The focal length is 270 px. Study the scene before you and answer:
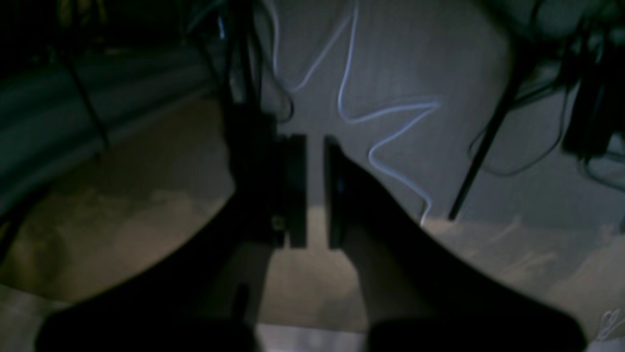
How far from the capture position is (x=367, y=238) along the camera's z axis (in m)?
0.077

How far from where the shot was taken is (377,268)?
0.237ft

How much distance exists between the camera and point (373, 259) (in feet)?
0.242
